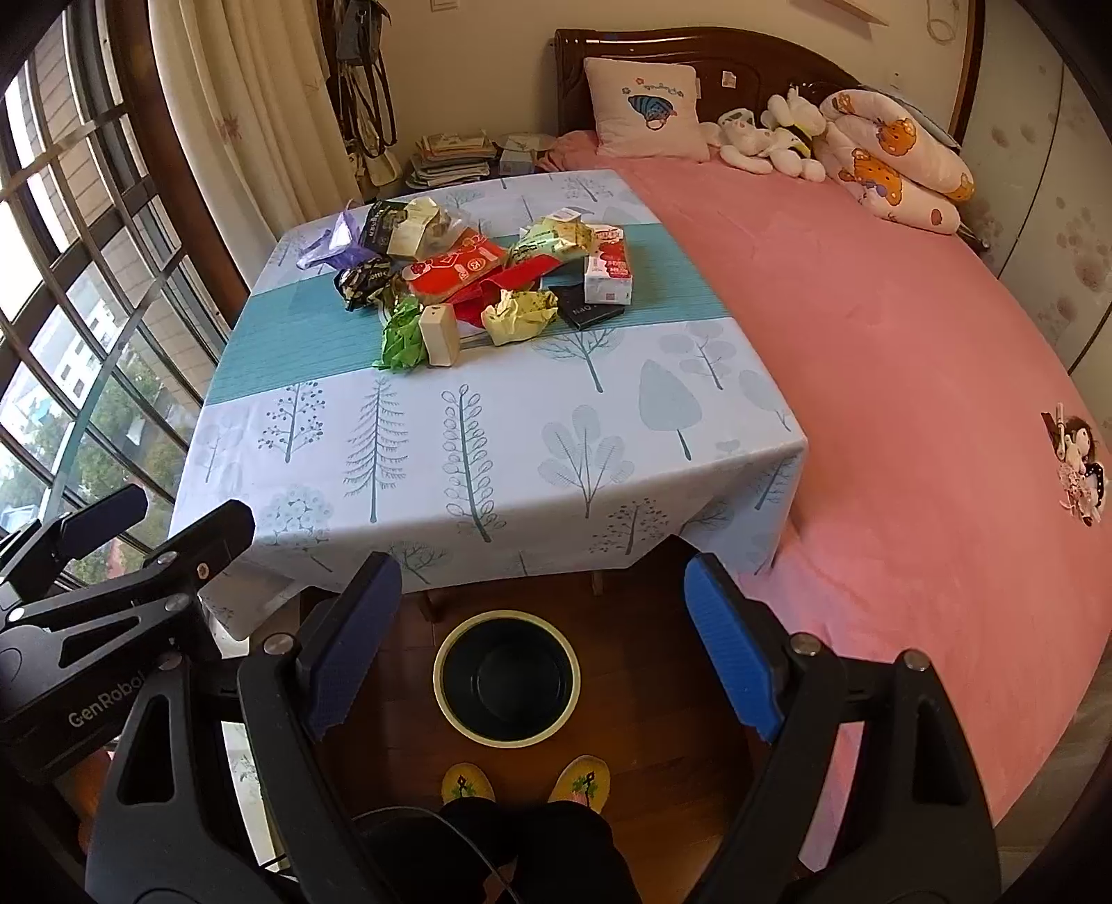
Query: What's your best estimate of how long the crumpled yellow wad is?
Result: A ruler laid along the crumpled yellow wad would read about 0.086m.
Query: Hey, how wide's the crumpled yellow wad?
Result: A grasp on the crumpled yellow wad requires a jaw opening of about 0.056m.
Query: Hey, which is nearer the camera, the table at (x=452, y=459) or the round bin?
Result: From the camera's viewpoint, the closer of the table and the round bin is the table.
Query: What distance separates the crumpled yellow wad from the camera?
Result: The range from the camera to the crumpled yellow wad is 0.444m.
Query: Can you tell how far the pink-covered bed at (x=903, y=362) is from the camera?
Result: The image puts the pink-covered bed at a depth of 0.658m.
